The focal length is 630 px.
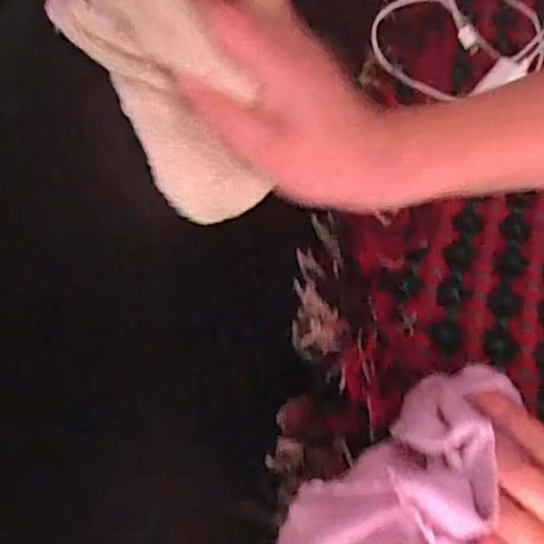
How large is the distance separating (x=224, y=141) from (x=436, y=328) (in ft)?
0.76

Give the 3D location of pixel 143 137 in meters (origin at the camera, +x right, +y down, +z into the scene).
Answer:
(-0.062, -0.064, 0.301)

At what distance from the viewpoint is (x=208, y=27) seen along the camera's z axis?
11.02 inches

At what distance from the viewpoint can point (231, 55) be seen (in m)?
0.29

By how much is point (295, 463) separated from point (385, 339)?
107 mm

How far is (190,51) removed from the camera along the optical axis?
284 mm

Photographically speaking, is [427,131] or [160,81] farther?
[427,131]

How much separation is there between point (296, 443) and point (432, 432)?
0.09m

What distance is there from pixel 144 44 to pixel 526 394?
0.34 m

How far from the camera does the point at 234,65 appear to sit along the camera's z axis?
0.952 feet

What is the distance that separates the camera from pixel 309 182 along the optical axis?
0.32 meters

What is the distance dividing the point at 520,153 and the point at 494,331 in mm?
181

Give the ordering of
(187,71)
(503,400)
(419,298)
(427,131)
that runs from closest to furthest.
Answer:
(187,71) < (427,131) < (503,400) < (419,298)

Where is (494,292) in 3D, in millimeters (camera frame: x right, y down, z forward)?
(168, 16, 476)

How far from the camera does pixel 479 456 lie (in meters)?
0.38

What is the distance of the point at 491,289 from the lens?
1.563 ft

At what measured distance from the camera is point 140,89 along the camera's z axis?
11.41 inches

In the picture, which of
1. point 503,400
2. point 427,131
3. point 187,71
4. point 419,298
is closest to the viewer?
point 187,71

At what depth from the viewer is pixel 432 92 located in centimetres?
59.8

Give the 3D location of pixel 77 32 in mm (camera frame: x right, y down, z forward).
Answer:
(-84, -103, 269)

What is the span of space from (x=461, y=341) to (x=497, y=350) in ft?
0.08

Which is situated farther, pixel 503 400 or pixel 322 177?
pixel 503 400

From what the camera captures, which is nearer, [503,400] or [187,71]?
[187,71]
